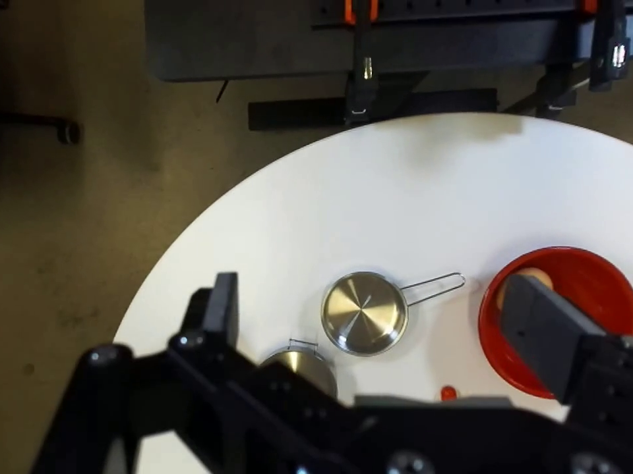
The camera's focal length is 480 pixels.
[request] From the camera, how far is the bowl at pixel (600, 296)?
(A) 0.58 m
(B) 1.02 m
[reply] (A)
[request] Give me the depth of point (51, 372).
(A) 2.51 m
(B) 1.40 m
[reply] (B)
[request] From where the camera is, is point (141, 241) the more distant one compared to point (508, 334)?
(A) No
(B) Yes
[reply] (B)
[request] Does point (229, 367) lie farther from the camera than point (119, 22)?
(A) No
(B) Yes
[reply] (A)
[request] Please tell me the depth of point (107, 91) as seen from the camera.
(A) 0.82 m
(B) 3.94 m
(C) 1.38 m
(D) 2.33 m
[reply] (C)
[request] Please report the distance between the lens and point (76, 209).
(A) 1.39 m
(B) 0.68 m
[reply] (A)
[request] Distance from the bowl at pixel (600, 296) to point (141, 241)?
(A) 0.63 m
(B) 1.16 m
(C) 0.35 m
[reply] (B)
